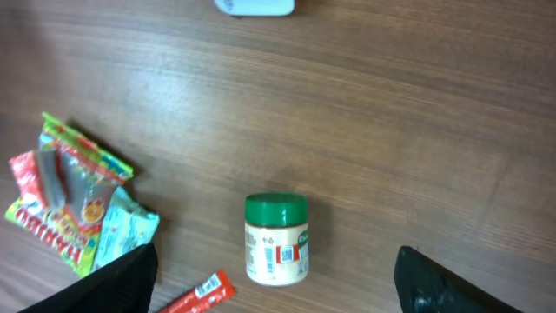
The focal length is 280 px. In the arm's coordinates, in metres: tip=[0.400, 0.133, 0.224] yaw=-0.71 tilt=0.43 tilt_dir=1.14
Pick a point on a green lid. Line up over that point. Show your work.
Green lid: pixel (274, 209)
Spot straight below the gripper: (301, 183)
Error right in the image ≈ -0.023 m
Error up in the image ≈ -0.018 m
Image right, in the arm's axes = (cos(yaw), sin(yaw)) = (cos(-0.71), sin(-0.71)) = (0.758, -0.652)
Image up, in the arm's axes = (-sin(yaw), cos(yaw)) = (0.652, 0.758)
Move = error right × image right + error up × image up = -0.023 × (0.758, -0.652) + (-0.018) × (0.652, 0.758) = (-0.029, 0.001) m
Target = tip + move = (0.400, 0.133) + (-0.029, 0.001) = (0.371, 0.134) m
Length of the move = √((-0.029)² + 0.001²) = 0.029 m
Lined up before moving (within 0.02 m)? 0.029 ≥ 0.02, so no
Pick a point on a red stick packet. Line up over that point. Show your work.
Red stick packet: pixel (215, 290)
Spot straight below the gripper: (301, 183)
Error right in the image ≈ -0.105 m
Error up in the image ≈ -0.135 m
Image right, in the arm's axes = (cos(yaw), sin(yaw)) = (cos(-0.71), sin(-0.71)) = (0.758, -0.652)
Image up, in the arm's axes = (-sin(yaw), cos(yaw)) = (0.652, 0.758)
Move = error right × image right + error up × image up = -0.105 × (0.758, -0.652) + (-0.135) × (0.652, 0.758) = (-0.168, -0.034) m
Target = tip + move = (0.400, 0.133) + (-0.168, -0.034) = (0.232, 0.099) m
Length of the move = √((-0.168)² + (-0.034)²) = 0.171 m
Lined up before moving (within 0.02 m)? 0.171 ≥ 0.02, so no
